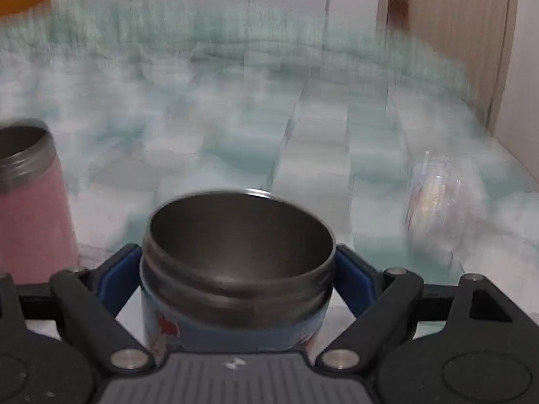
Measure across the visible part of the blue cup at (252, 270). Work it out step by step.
Physical size ~ 6.2 cm
Edge pixels: (139, 274), (334, 268)
Size in the image = sqrt((334 - 139)**2 + (274 - 268)**2) = 195 px
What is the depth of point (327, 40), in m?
0.947
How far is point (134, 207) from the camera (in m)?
0.335
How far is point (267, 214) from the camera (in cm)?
13.6
